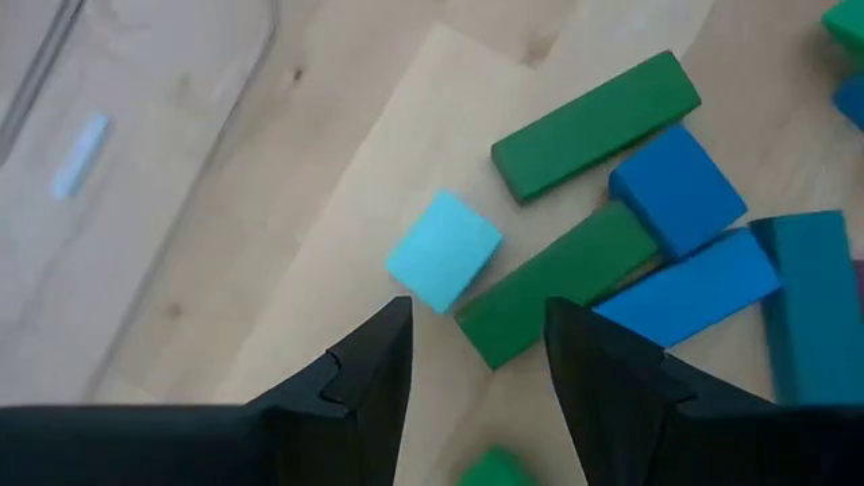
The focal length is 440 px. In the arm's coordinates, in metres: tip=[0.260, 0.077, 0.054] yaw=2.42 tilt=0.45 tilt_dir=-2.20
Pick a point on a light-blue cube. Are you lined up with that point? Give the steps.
Light-blue cube: pixel (443, 250)
Where the gripper would land: (469, 314)
Error right in the picture ≈ -0.009 m
Error up in the picture ≈ 0.023 m
Picture right, in the arm's axes = (cos(yaw), sin(yaw)) = (cos(2.42), sin(2.42)) = (-0.751, 0.661)
Picture up, in the arm's axes = (-sin(yaw), cos(yaw)) = (-0.661, -0.751)
Move = error right × picture right + error up × picture up = -0.009 × (-0.751, 0.661) + 0.023 × (-0.661, -0.751) = (-0.008, -0.023) m
New position = tip + move = (0.260, 0.077) + (-0.008, -0.023) = (0.252, 0.054) m
Length of the move = √((-0.008)² + (-0.023)²) = 0.024 m
Lined up (within 0.02 m)? 0.024 ≥ 0.02, so no
